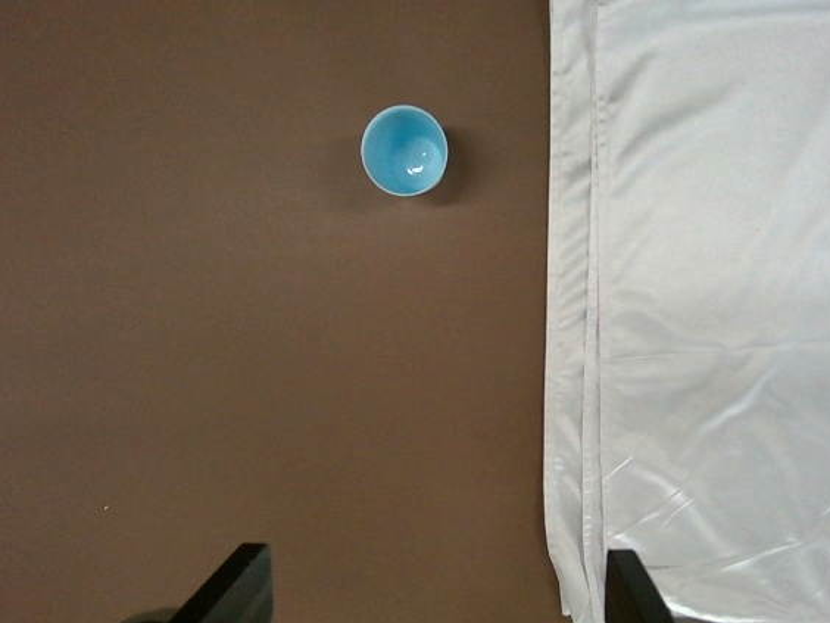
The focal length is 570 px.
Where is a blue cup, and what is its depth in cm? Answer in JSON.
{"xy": [403, 148], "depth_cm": 56.3}
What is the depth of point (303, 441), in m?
0.640
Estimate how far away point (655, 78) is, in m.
0.551
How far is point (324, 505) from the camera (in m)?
0.655
